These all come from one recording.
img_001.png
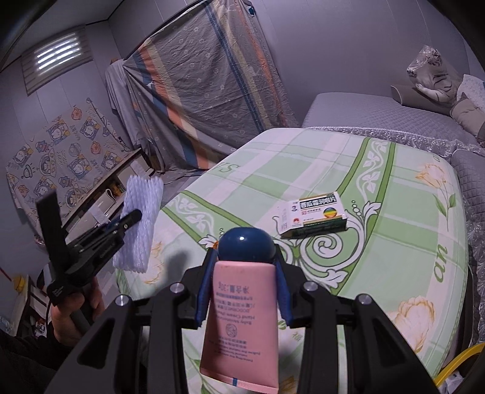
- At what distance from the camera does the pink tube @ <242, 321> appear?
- The range from the camera to the pink tube @ <242, 321> is 0.078 metres.
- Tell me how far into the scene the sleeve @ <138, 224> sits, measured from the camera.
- The range from the camera to the sleeve @ <138, 224> is 0.235 metres.
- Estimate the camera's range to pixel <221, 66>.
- From the lens, pixel <221, 66> is about 1.159 metres away.
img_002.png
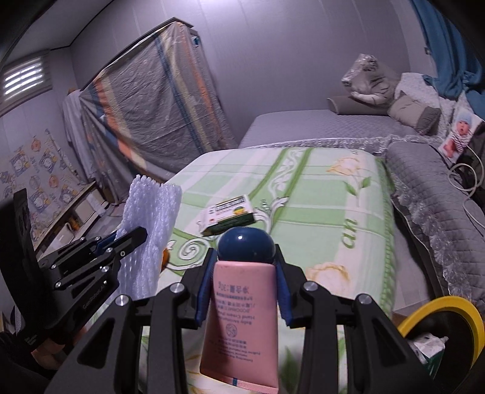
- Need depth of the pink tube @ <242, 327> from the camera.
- In camera coordinates, the pink tube @ <242, 327> has a depth of 0.077 metres.
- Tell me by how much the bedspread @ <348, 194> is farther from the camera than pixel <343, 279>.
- Relative to the camera, the bedspread @ <348, 194> is deeper than pixel <343, 279> by 0.126 metres.
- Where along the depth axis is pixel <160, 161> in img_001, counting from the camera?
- Pixel <160, 161> in img_001 sits 2.217 metres from the camera.
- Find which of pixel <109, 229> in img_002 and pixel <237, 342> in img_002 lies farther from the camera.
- When pixel <109, 229> in img_002 and pixel <237, 342> in img_002 are compared by camera distance, the farther is pixel <109, 229> in img_002.
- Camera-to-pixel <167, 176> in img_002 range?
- Measured from the camera, pixel <167, 176> in img_002 is 1.756 metres away.
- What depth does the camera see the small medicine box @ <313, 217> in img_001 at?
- From where the picture was taken, the small medicine box @ <313, 217> in img_001 is about 0.290 metres away.
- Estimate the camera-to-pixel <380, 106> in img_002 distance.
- The estimated depth of pixel <380, 106> in img_002 from the camera is 1.174 metres.
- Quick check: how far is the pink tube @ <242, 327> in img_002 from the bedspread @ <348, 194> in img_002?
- Straight-line distance, the pink tube @ <242, 327> in img_002 to the bedspread @ <348, 194> in img_002: 0.351 metres.
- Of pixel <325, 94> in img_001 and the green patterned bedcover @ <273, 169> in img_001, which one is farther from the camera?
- Of the green patterned bedcover @ <273, 169> in img_001 and pixel <325, 94> in img_001, the one with the larger depth is pixel <325, 94> in img_001.
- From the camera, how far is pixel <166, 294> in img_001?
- The estimated depth of pixel <166, 294> in img_001 from the camera is 0.071 metres.
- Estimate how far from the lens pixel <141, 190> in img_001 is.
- The distance from the camera to pixel <141, 190> in img_001 is 0.262 metres.
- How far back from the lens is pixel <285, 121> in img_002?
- The depth of pixel <285, 121> in img_002 is 1.399 metres.
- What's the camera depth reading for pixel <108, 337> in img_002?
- The distance from the camera to pixel <108, 337> in img_002 is 0.048 metres.
